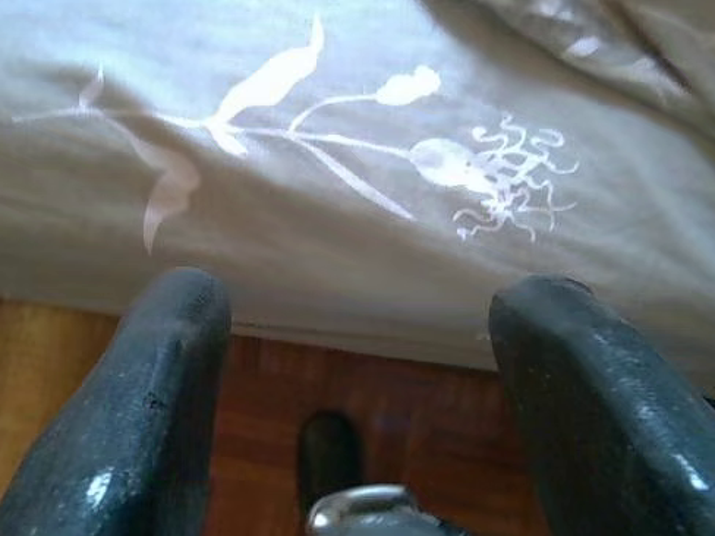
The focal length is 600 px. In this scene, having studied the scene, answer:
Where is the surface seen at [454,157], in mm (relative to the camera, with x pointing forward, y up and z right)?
(273, 50, 44)

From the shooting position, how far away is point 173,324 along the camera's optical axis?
73 mm

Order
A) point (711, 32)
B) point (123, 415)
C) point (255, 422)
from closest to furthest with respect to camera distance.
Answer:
point (123, 415)
point (711, 32)
point (255, 422)

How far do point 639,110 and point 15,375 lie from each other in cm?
70.2

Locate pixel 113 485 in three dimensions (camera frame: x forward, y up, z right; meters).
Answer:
(0.053, -0.020, -0.023)

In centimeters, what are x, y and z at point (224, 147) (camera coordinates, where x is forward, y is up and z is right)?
(27.3, 5.7, -6.2)

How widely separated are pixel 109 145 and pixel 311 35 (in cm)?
11.1

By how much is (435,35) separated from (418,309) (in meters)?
0.13

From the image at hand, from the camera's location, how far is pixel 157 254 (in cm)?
30.0

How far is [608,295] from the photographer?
0.28 metres

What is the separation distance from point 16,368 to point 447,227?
24.45 inches

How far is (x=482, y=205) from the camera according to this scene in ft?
0.89

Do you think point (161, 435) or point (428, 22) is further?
point (428, 22)

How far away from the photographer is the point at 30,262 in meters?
0.33

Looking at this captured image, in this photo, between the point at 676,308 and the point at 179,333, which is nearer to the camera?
the point at 179,333

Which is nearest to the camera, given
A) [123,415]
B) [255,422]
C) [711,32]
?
[123,415]

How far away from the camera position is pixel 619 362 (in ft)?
0.23

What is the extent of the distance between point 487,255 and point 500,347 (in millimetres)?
178

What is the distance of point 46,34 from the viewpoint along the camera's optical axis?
0.28 m

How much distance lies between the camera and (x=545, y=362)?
84mm

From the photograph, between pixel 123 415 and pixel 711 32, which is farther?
pixel 711 32

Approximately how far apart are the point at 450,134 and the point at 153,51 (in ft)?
0.49

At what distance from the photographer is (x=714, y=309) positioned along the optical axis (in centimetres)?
28.0
